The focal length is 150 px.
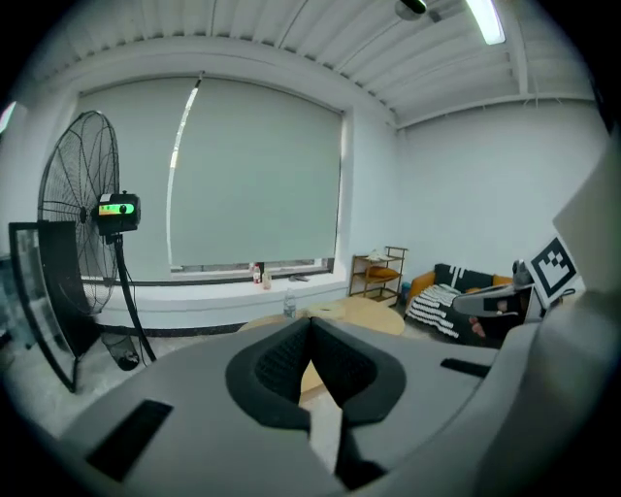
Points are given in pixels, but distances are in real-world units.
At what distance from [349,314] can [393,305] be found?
1.37 m

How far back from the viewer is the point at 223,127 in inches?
43.07

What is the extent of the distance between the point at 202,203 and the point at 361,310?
1.61 m

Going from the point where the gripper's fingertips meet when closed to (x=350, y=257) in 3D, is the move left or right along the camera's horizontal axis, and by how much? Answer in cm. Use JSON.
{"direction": "right", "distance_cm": 49.9}

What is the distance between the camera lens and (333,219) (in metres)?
1.84

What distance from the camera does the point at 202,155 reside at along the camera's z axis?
41.79 inches

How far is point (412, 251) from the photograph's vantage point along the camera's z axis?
2032mm

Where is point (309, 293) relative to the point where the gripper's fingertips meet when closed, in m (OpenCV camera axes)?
(-0.013, 0.484, 1.438)

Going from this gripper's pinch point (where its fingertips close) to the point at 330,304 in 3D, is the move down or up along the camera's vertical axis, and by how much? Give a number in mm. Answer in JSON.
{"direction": "down", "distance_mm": 326}

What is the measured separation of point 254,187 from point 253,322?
118.7 cm

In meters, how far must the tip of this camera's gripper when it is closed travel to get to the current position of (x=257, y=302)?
1.37

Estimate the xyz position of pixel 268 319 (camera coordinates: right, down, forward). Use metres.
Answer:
(-0.254, 0.467, 0.831)

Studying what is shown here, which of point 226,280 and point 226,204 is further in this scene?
point 226,280

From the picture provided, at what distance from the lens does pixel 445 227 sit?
5.254 feet

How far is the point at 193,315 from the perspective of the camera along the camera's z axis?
40.56 inches

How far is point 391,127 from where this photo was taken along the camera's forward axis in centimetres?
193.6

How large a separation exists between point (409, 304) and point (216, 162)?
2.46 meters

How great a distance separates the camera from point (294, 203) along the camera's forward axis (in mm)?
1568

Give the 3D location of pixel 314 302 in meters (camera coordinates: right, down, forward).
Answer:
(0.060, 0.662, 1.601)

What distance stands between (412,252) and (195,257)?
2.82 metres

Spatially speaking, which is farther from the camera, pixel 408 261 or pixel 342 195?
pixel 408 261

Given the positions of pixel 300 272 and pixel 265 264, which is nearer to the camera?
pixel 265 264

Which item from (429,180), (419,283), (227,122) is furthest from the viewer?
(429,180)

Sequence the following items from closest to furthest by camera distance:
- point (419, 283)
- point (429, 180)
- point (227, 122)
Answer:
point (227, 122) → point (419, 283) → point (429, 180)

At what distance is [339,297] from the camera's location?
1.77 m

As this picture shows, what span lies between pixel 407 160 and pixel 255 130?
7.599 feet

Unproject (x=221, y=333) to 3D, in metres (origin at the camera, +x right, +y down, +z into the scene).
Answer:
(-0.849, 0.866, 1.171)
